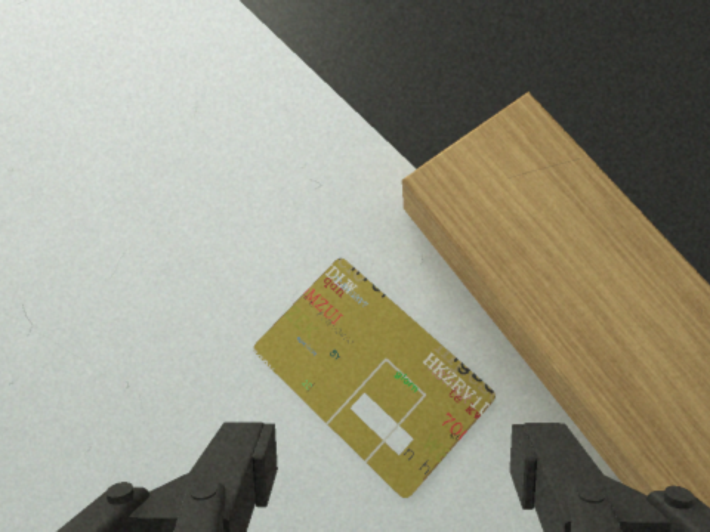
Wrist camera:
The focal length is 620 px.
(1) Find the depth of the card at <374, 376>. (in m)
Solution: 0.249 m.
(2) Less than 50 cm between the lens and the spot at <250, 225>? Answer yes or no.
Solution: Yes.
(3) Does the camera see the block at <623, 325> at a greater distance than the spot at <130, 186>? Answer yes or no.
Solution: No.
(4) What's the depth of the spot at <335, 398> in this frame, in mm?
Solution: 248 mm.
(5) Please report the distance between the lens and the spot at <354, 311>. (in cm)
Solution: 25.8 cm.
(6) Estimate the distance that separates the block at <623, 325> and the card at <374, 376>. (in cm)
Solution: 9.4 cm.
